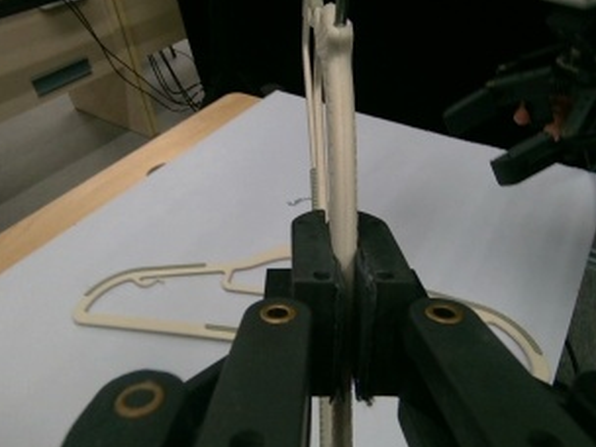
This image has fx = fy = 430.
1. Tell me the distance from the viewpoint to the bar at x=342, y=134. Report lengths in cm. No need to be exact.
About 9 centimetres
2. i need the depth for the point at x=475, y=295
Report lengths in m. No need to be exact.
About 0.39 metres
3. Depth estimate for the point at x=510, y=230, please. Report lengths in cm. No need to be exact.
About 45 centimetres
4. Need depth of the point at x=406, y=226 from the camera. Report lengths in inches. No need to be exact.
About 18 inches
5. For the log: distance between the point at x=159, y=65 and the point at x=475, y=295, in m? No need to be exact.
About 1.89 metres
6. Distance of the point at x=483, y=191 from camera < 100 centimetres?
Yes
